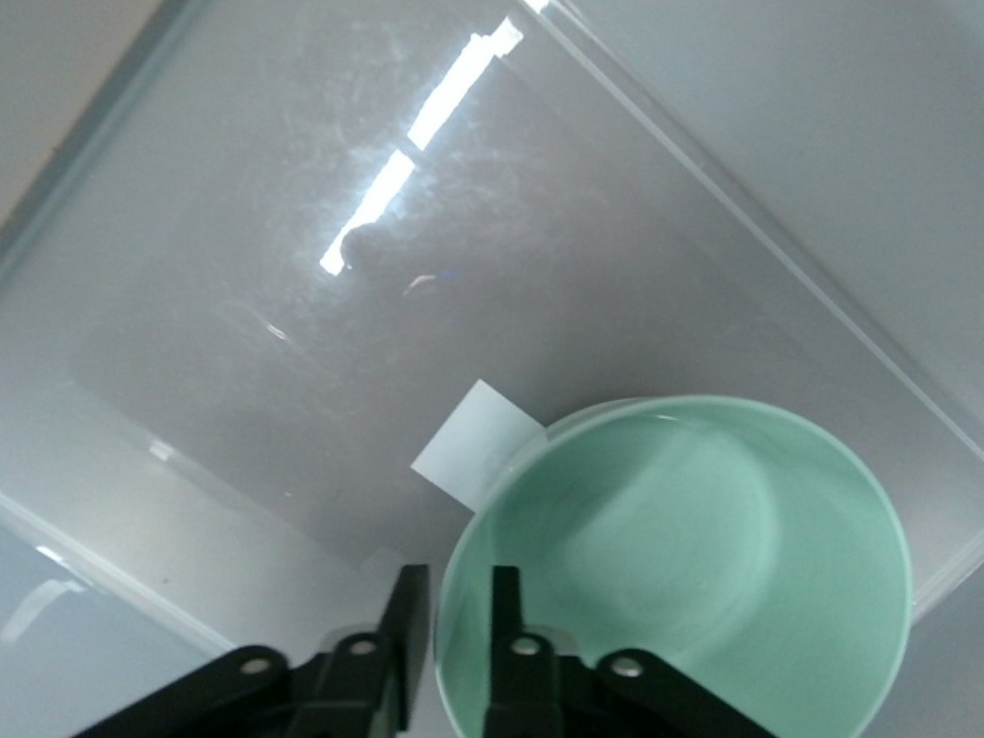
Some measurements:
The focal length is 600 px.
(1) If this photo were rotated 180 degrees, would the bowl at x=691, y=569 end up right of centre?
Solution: no
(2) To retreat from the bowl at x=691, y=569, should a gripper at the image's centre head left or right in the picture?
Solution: left
